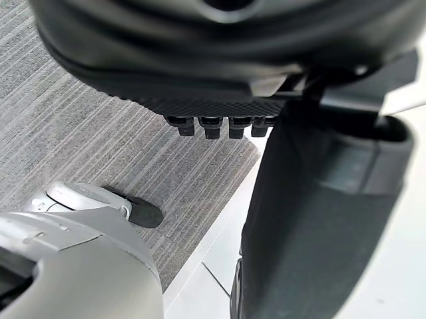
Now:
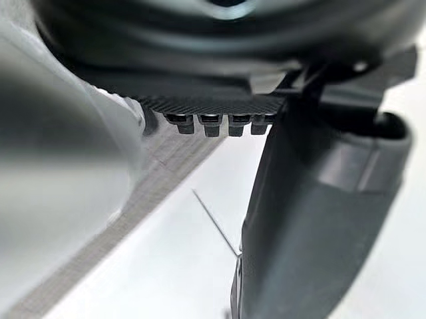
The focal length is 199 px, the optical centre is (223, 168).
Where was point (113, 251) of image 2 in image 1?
out of view
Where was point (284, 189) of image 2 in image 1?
on the gripper
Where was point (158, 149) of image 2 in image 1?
[163, 225]
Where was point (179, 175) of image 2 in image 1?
[186, 247]
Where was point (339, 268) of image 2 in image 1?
on the gripper
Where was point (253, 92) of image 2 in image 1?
on the gripper
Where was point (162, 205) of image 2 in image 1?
[172, 284]
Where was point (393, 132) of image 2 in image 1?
on the gripper
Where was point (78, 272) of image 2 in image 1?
out of view
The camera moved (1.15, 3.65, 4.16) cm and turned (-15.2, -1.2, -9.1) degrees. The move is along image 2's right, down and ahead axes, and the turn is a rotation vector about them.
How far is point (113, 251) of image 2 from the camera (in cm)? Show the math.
Match in image 1: out of view, so can't triangulate
Estimated depth ≈ 62.0 cm
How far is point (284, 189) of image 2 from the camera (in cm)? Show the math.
Match in image 1: it moves with the camera, so can't triangulate
Estimated depth ≈ 5.1 cm
